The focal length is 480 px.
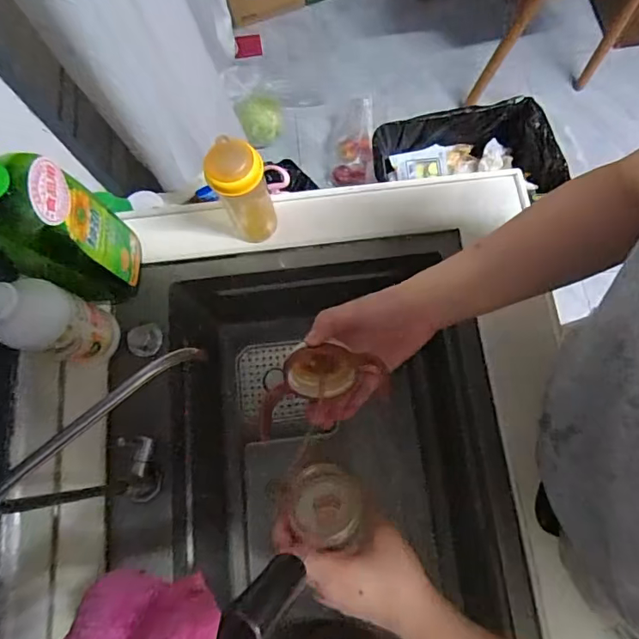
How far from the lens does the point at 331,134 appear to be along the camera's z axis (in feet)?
4.757

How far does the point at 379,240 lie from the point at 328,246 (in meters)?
0.066

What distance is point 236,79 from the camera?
4.879ft

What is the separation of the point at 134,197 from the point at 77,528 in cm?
44.1

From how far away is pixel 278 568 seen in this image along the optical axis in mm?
336

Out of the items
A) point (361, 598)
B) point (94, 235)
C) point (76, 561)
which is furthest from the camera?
point (76, 561)

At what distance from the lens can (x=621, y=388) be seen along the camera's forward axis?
0.962 ft

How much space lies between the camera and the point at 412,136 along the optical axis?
788mm

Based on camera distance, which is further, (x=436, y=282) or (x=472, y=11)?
(x=472, y=11)

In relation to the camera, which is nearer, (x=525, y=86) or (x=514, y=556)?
(x=514, y=556)

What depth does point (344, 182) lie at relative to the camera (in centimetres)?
140.0

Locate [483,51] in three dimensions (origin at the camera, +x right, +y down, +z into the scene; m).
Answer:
(0.534, -0.876, 1.515)

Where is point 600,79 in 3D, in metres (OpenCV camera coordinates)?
(0.901, -0.769, 1.477)

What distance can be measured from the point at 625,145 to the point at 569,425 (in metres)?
1.517

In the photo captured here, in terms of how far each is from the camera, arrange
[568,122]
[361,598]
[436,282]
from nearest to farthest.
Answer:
[361,598], [436,282], [568,122]

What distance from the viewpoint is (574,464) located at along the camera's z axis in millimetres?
367

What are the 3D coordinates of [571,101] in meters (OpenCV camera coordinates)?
(0.814, -0.703, 1.496)

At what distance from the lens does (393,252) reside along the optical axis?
620mm

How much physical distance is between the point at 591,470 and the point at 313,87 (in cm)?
149.4

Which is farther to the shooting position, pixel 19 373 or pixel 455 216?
pixel 455 216

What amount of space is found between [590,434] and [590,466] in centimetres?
2.5

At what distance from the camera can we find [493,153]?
0.816 m

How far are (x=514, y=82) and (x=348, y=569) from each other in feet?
5.180
